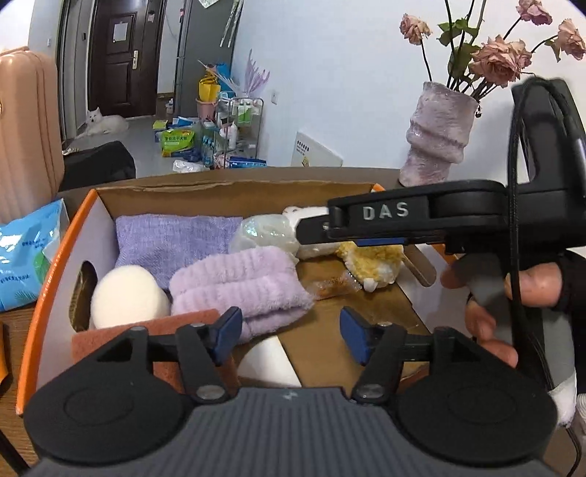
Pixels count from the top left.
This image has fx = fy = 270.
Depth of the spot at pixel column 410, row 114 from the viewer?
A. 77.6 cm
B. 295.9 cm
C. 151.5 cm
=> A
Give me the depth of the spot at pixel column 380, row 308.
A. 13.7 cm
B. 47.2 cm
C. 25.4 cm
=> C
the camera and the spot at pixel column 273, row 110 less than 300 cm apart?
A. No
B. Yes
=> B
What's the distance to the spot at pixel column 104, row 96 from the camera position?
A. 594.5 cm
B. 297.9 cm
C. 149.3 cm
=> B
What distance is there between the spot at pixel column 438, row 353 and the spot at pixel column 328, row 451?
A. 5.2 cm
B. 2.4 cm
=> A
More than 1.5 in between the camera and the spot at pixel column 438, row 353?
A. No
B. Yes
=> B
